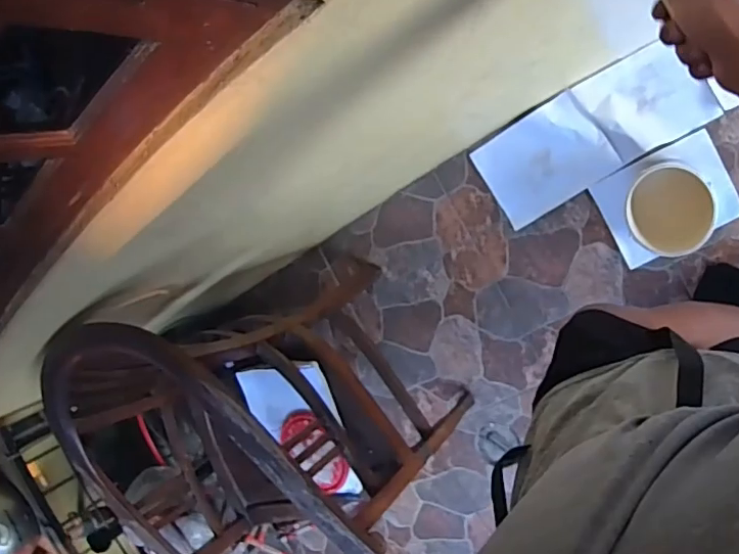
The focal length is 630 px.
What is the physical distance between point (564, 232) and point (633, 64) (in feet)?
1.378

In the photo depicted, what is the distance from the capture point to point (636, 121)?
1.255 meters

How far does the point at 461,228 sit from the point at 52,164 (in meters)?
1.092

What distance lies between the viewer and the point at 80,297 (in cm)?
93.5

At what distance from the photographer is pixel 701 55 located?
410 mm

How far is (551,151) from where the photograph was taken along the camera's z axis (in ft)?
4.392

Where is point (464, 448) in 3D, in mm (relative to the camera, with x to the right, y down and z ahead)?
(245, 466, 1652)

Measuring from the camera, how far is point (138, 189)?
0.656 metres

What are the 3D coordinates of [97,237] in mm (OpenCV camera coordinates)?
(-347, -44, 736)

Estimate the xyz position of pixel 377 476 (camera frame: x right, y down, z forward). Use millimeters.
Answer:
(4, 386, 1188)

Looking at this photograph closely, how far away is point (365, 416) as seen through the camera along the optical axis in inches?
48.73

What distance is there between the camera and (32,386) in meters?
1.177

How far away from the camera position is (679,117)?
1208 mm

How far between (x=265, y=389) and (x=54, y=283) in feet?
1.920

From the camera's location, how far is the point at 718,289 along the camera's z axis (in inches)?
48.80
